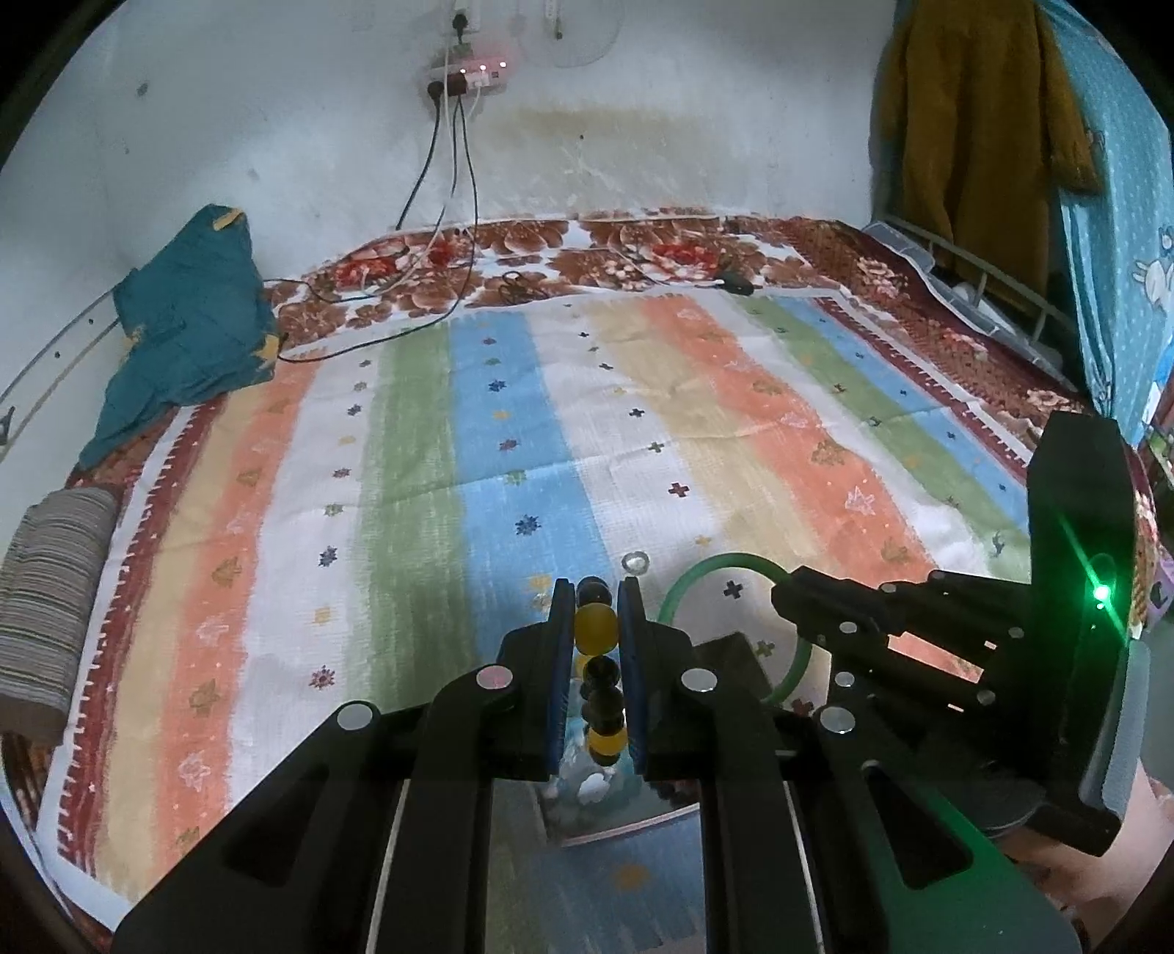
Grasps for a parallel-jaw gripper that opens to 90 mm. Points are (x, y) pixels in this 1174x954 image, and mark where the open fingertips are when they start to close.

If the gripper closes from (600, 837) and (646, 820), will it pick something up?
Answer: No

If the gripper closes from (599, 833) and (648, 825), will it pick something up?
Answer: No

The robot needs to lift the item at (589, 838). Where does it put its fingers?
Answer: [[616, 808], [630, 850]]

